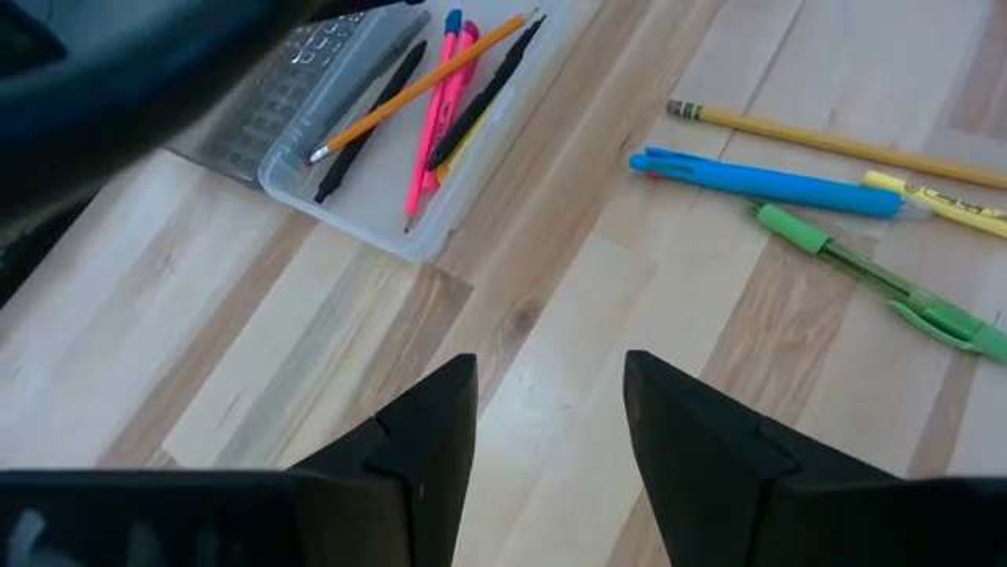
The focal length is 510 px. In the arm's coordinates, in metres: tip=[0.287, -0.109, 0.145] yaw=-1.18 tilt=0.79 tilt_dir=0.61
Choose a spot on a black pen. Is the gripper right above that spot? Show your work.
Black pen: at (331, 183)
Going straight down, the gripper lands at: (597, 453)
Error right in the picture ≈ -0.170 m
Error up in the picture ≈ 0.181 m
Picture right, in the arm's axes = (cos(yaw), sin(yaw)) = (cos(-1.18), sin(-1.18)) = (0.381, -0.925)
Picture up, in the arm's axes = (-sin(yaw), cos(yaw)) = (0.925, 0.381)
Move = error right × picture right + error up × picture up = -0.170 × (0.381, -0.925) + 0.181 × (0.925, 0.381) = (0.103, 0.226) m
New position = tip + move = (0.287, -0.109) + (0.103, 0.226) = (0.390, 0.117) m
Length of the move = √(0.103² + 0.226²) = 0.248 m
Lined up (within 0.02 m)? 0.248 ≥ 0.02, so no
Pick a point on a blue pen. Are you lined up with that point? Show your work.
Blue pen: at (757, 183)
Going straight down, the gripper lands at: (597, 453)
Error right in the picture ≈ 0.094 m
Error up in the picture ≈ 0.133 m
Picture right, in the arm's axes = (cos(yaw), sin(yaw)) = (cos(-1.18), sin(-1.18)) = (0.381, -0.925)
Picture up, in the arm's axes = (-sin(yaw), cos(yaw)) = (0.925, 0.381)
Move = error right × picture right + error up × picture up = 0.094 × (0.381, -0.925) + 0.133 × (0.925, 0.381) = (0.159, -0.036) m
New position = tip + move = (0.287, -0.109) + (0.159, -0.036) = (0.446, -0.145) m
Length of the move = √(0.159² + (-0.036)²) = 0.163 m
Lined up (within 0.02 m)? 0.163 ≥ 0.02, so no
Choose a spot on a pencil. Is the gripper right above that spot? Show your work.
Pencil: at (683, 109)
Going straight down, the gripper lands at: (597, 453)
Error right in the picture ≈ 0.066 m
Error up in the picture ≈ 0.197 m
Picture right, in the arm's axes = (cos(yaw), sin(yaw)) = (cos(-1.18), sin(-1.18)) = (0.381, -0.925)
Picture up, in the arm's axes = (-sin(yaw), cos(yaw)) = (0.925, 0.381)
Move = error right × picture right + error up × picture up = 0.066 × (0.381, -0.925) + 0.197 × (0.925, 0.381) = (0.207, 0.014) m
New position = tip + move = (0.287, -0.109) + (0.207, 0.014) = (0.494, -0.095) m
Length of the move = √(0.207² + 0.014²) = 0.207 m
Lined up (within 0.02 m)? 0.207 ≥ 0.02, so no
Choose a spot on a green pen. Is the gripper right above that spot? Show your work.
Green pen: at (963, 331)
Going straight down, the gripper lands at: (597, 453)
Error right in the picture ≈ 0.164 m
Error up in the picture ≈ 0.046 m
Picture right, in the arm's axes = (cos(yaw), sin(yaw)) = (cos(-1.18), sin(-1.18)) = (0.381, -0.925)
Picture up, in the arm's axes = (-sin(yaw), cos(yaw)) = (0.925, 0.381)
Move = error right × picture right + error up × picture up = 0.164 × (0.381, -0.925) + 0.046 × (0.925, 0.381) = (0.105, -0.134) m
New position = tip + move = (0.287, -0.109) + (0.105, -0.134) = (0.392, -0.243) m
Length of the move = √(0.105² + (-0.134)²) = 0.170 m
Lined up (within 0.02 m)? 0.170 ≥ 0.02, so no
